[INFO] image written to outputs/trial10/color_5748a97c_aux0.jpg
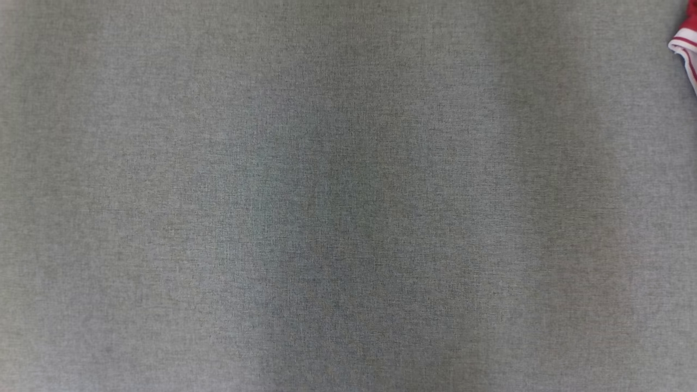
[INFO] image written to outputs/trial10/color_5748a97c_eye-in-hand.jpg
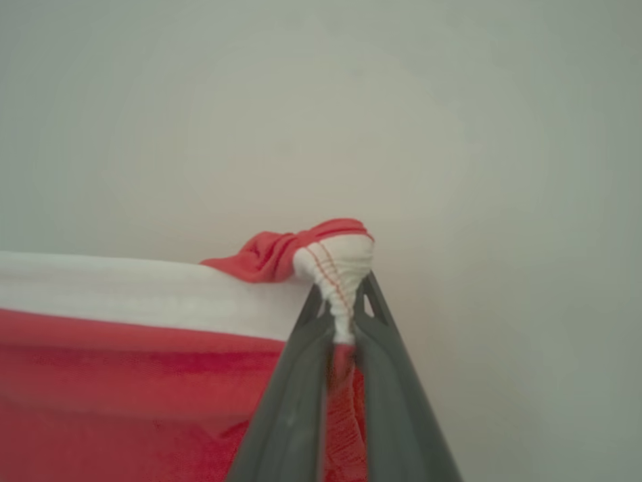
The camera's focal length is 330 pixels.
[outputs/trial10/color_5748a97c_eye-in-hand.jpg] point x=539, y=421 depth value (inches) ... 9
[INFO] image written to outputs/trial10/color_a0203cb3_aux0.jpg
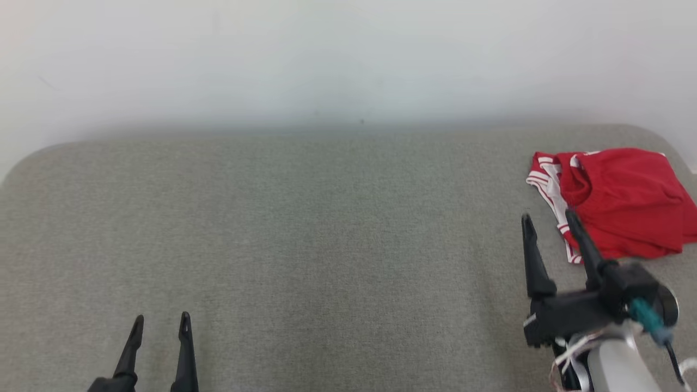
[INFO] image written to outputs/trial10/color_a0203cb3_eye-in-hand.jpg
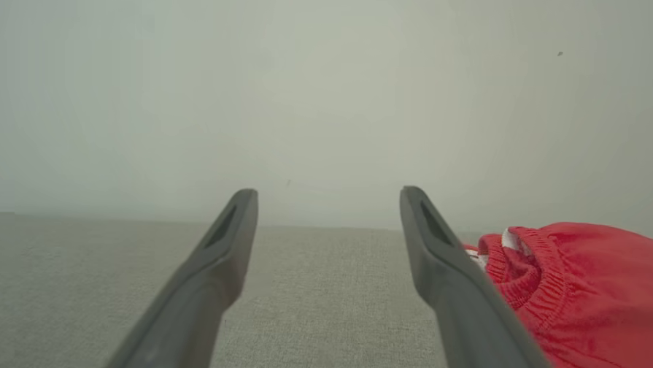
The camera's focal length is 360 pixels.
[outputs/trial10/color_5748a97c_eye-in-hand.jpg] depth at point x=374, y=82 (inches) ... 10
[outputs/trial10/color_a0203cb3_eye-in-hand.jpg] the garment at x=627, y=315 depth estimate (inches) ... 8
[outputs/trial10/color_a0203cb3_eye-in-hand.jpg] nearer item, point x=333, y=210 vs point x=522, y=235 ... point x=522, y=235
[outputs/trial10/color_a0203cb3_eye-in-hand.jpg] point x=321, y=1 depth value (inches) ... 19
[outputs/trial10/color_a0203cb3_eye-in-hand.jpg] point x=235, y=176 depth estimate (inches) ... 24
